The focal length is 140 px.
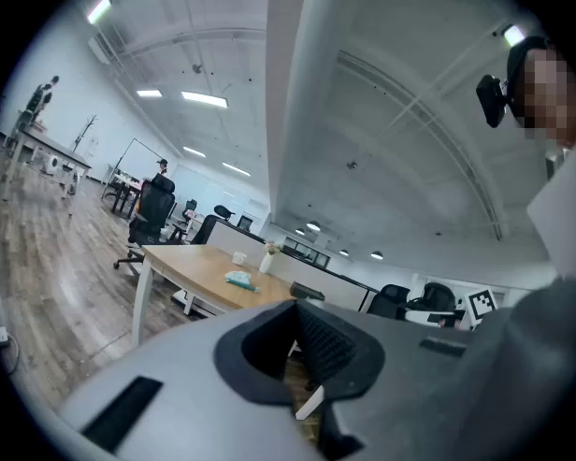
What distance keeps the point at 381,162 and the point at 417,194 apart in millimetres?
1285

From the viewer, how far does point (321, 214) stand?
18.808 ft

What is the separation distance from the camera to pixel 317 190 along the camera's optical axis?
15.945ft

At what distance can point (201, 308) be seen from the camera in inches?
47.86

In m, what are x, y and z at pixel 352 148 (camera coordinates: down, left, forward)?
(-1.791, -1.376, 2.620)

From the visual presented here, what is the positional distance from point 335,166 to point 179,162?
6.15 metres

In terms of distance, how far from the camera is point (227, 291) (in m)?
0.57

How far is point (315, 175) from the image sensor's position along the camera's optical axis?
4120 mm

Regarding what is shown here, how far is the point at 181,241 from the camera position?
1.67 metres

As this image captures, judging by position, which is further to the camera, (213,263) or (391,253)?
(391,253)

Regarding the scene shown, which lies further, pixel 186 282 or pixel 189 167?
pixel 189 167

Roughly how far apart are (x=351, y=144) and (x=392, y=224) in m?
3.41

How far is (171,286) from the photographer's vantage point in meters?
1.32

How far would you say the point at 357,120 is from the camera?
196.2cm

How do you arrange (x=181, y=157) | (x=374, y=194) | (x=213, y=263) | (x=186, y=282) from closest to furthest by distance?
(x=186, y=282) → (x=213, y=263) → (x=374, y=194) → (x=181, y=157)

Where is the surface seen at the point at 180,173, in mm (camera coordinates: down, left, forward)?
(-2303, 4398, 4708)

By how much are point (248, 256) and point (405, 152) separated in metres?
3.18

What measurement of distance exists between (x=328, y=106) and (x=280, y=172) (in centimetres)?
152.9

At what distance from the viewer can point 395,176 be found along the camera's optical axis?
2620 millimetres

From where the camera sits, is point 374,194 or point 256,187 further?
point 256,187

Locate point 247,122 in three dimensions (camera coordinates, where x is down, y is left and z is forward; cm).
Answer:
(-275.6, 105.4, 299.0)

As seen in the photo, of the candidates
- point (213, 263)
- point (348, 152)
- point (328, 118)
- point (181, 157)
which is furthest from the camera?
point (181, 157)

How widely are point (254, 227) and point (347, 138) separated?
13.736 ft
